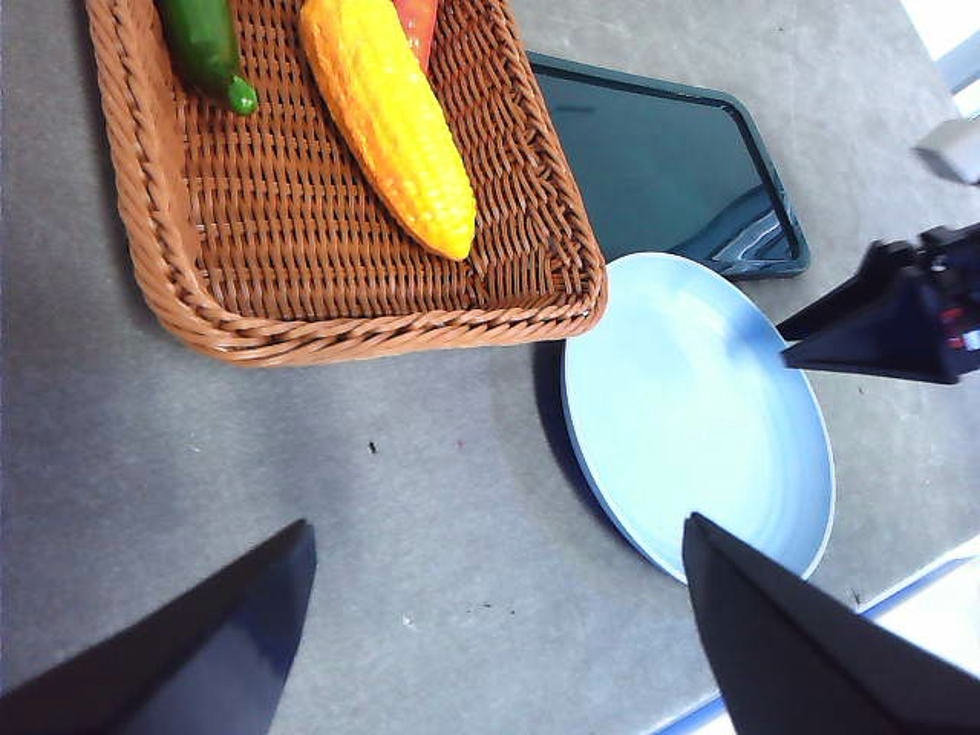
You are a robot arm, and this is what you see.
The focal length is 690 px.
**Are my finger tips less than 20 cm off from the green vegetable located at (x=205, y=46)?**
no

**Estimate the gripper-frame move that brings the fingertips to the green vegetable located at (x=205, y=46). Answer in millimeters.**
Move 123 mm to the left, 95 mm up and 212 mm forward.

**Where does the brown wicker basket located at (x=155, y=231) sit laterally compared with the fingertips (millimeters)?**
Best guess: 110 mm to the left.

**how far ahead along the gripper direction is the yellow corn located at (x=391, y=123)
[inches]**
It's 8.7 in.

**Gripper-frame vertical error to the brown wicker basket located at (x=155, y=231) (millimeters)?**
You'd move 34 mm up.

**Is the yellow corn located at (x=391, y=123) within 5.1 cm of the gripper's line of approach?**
no

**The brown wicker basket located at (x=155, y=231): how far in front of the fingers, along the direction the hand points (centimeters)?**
About 11.5 cm.

